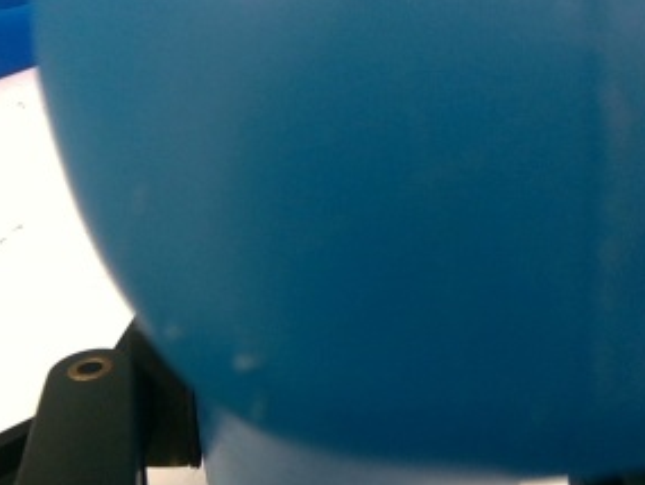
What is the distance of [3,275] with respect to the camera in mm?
216

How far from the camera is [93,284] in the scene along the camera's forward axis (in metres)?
0.214

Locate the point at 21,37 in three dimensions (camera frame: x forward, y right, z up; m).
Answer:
(0.361, -0.230, 0.157)

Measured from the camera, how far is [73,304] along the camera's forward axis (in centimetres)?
20.5

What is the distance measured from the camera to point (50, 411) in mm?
68

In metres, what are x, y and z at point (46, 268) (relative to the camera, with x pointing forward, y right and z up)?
(0.220, -0.129, -0.012)

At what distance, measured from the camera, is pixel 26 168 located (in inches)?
10.96

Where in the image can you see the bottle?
[419,209]

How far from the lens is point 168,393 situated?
86mm

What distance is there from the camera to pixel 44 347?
0.618 ft

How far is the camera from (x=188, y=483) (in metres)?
0.154
